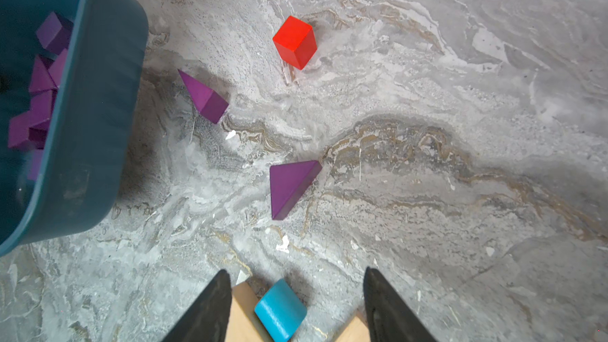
Along the tool axis, the red cube at x=293, y=40 sits beyond the tool tip by 0.180 m.
The end effector reaches the purple wedge brick at x=54, y=31 with its fingertips after moving 0.247 m to the left, 0.086 m up and 0.190 m forward.
The horizontal offset in the image from the tool tip to the red cube at x=293, y=40 is 0.008 m to the left.
To face the red cube at x=293, y=40 head-on, the arm should shift in its camera frame up.
